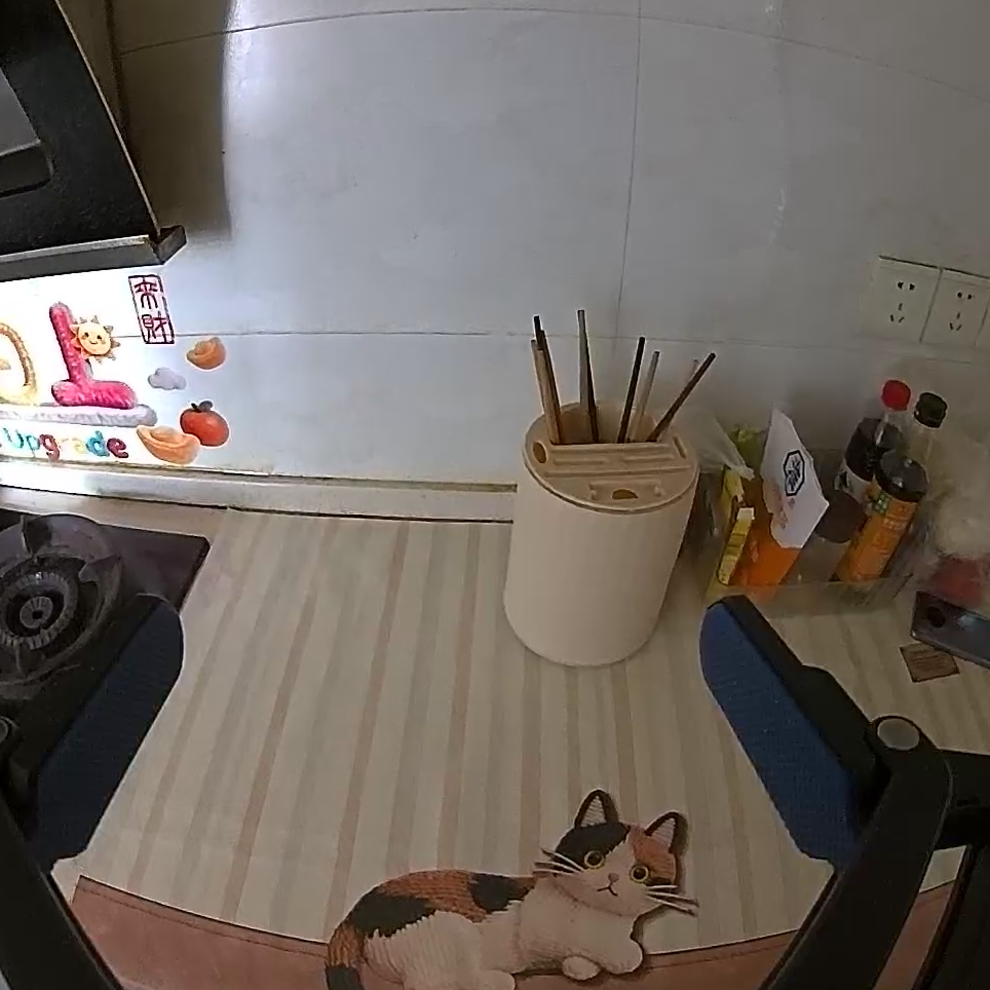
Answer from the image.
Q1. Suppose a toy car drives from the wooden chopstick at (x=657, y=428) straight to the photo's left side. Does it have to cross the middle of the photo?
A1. yes

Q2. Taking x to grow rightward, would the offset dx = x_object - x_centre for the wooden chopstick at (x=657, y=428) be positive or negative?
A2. positive

